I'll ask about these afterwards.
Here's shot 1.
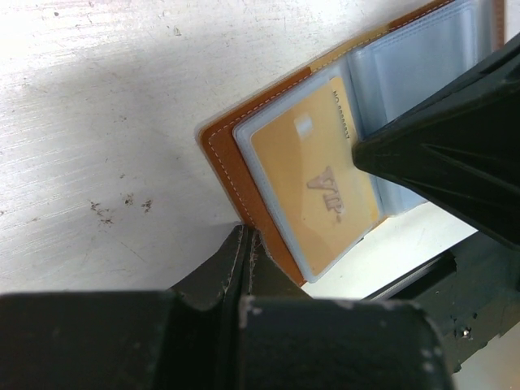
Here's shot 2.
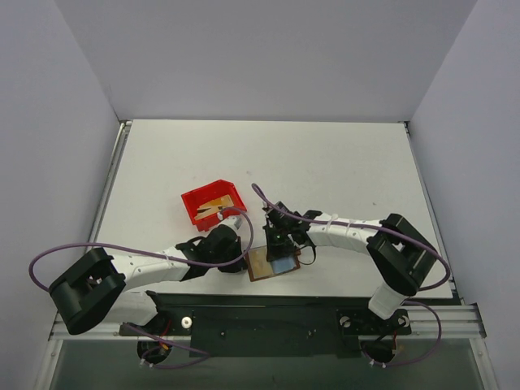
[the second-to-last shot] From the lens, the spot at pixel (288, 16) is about 0.129 m away.
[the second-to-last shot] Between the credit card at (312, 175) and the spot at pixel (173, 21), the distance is 0.084 m.
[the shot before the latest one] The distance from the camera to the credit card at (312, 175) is 0.149 m.
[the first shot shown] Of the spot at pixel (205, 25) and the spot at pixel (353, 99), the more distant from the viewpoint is the spot at pixel (353, 99).
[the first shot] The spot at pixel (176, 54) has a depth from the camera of 0.115 m.
